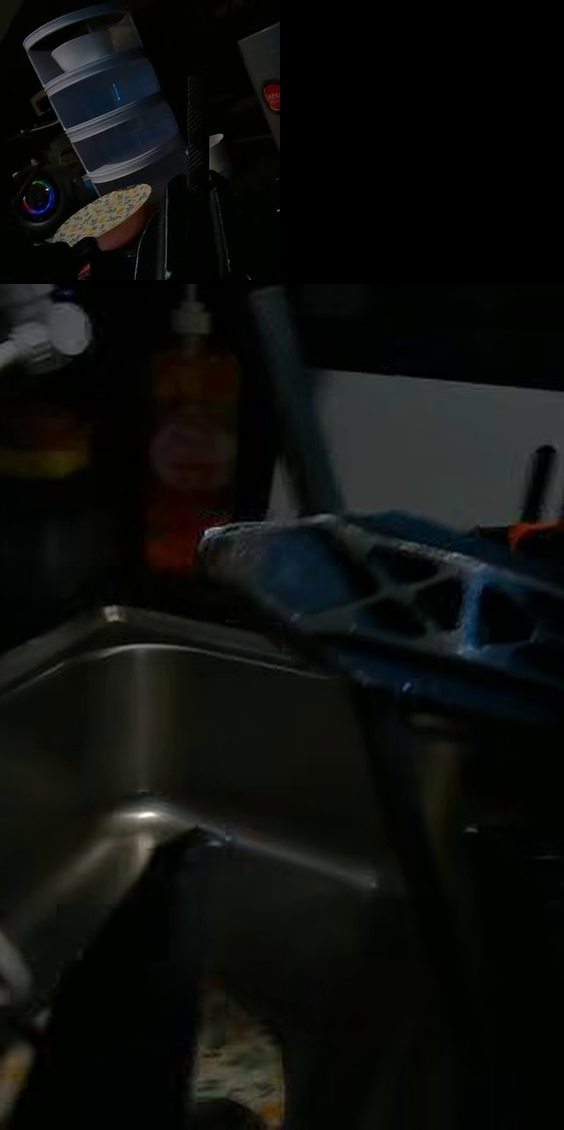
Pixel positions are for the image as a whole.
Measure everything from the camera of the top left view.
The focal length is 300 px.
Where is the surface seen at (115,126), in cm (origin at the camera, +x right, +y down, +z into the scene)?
(-4.8, -2.7, 58.1)

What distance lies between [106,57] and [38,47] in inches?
5.41

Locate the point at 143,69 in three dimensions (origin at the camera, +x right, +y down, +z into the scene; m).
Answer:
(0.006, -0.153, 0.630)

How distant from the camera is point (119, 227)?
18.50 inches

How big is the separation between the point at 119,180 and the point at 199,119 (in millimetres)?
488

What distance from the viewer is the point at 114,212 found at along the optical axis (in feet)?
1.676

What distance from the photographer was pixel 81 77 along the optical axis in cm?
58.7

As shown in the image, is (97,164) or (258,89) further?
(97,164)

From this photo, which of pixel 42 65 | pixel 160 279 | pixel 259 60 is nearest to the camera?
pixel 160 279

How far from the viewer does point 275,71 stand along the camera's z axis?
0.328m

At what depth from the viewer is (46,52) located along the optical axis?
61.2 cm

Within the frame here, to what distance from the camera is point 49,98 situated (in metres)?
0.632

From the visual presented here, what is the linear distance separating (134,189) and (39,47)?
33.7 centimetres

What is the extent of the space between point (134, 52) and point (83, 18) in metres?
0.118

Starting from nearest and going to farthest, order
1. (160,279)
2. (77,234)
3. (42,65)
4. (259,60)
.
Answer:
(160,279) < (259,60) < (77,234) < (42,65)

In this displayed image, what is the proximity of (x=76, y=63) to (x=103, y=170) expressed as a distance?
0.710 ft

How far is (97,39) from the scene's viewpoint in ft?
1.910

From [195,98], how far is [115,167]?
49.0cm

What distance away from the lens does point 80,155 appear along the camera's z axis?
0.611 m

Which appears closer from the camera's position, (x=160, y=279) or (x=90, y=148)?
(x=160, y=279)

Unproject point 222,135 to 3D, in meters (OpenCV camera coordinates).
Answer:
(0.176, -0.011, 0.616)

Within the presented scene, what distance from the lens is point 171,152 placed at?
64.1cm

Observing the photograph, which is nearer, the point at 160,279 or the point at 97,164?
the point at 160,279
